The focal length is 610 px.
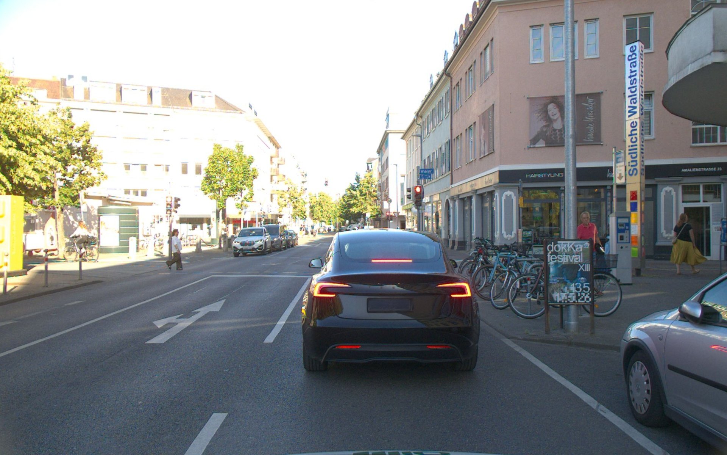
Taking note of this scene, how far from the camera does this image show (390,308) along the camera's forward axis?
568 cm

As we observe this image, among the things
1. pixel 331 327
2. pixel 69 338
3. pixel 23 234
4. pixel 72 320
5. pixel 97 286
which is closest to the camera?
pixel 331 327

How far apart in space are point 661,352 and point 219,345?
532cm

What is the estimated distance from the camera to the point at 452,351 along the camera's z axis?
5689 mm

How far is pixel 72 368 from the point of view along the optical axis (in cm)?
668

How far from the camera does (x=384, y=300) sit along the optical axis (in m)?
5.75

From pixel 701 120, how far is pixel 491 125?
15.3 meters

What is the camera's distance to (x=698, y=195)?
82.9ft

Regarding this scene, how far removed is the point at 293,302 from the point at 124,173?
2873 inches

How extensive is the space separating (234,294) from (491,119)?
729 inches

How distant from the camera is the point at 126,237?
120 feet

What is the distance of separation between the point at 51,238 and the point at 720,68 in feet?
112

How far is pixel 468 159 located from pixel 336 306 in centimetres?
3009

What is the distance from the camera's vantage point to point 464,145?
3572 centimetres

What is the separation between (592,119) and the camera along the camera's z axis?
26189 millimetres

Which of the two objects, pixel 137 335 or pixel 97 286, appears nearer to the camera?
pixel 137 335

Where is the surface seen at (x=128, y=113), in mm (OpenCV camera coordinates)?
(-30967, -13479, 78693)

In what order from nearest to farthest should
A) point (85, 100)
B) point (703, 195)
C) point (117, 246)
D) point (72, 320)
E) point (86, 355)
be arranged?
1. point (86, 355)
2. point (72, 320)
3. point (703, 195)
4. point (117, 246)
5. point (85, 100)

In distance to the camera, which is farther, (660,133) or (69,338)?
(660,133)

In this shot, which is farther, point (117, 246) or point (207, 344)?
point (117, 246)

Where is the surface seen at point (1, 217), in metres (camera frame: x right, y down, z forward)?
(-11.49, -0.19, 19.08)

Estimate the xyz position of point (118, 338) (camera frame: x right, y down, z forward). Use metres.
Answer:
(-3.53, 1.53, 8.60)

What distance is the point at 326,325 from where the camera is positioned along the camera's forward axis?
18.9ft
